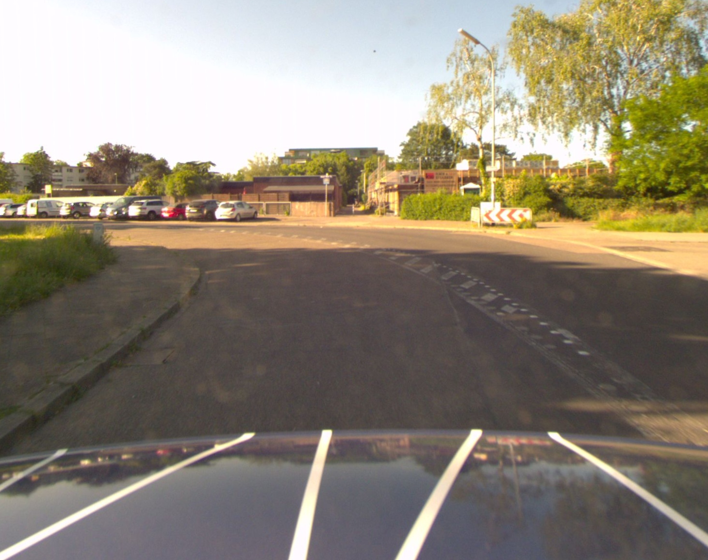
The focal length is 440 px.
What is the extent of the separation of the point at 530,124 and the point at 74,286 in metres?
23.6

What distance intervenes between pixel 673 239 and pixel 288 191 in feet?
91.9

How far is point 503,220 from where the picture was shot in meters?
24.3

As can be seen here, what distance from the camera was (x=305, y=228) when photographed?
23.8 meters

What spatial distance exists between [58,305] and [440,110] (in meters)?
22.6

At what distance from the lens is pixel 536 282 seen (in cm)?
853

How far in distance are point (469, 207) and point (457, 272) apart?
676 inches

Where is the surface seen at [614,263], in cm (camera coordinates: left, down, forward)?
(-602, -43, 1074)

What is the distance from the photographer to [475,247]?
13.8 m

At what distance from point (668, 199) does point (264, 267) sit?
2260cm

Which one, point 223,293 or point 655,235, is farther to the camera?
point 655,235

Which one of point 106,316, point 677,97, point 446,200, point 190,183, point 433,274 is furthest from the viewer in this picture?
point 190,183

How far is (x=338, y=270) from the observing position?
10.4 m

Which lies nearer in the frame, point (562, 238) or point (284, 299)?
point (284, 299)

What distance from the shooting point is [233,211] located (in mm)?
30726

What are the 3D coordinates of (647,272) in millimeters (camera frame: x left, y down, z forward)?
(-6124, -228, 9774)

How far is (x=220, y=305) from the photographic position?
7336mm

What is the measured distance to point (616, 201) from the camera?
2337 cm

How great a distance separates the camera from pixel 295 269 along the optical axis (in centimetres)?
1052

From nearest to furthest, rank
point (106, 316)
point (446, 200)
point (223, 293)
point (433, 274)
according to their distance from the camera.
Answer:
point (106, 316)
point (223, 293)
point (433, 274)
point (446, 200)

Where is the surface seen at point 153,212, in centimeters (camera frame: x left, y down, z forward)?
(1580, -529, 3330)

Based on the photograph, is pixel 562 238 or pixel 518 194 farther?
pixel 518 194

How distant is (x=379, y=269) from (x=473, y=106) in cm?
1706
